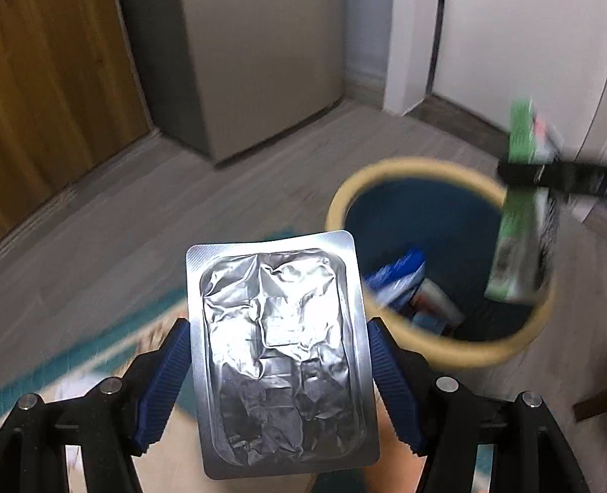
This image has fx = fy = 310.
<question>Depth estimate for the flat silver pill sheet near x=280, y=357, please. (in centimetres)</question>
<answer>Approximately 10.8 cm.</answer>
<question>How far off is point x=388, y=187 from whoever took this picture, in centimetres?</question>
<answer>Approximately 36.4 cm.</answer>
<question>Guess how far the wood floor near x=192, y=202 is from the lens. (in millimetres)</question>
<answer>Approximately 708 mm.</answer>
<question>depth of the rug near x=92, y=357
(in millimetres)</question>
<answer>Approximately 226 mm.</answer>
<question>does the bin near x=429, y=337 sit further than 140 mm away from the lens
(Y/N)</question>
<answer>Y.</answer>
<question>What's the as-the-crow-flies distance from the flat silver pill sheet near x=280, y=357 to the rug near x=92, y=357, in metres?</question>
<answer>Approximately 0.230 m.</answer>
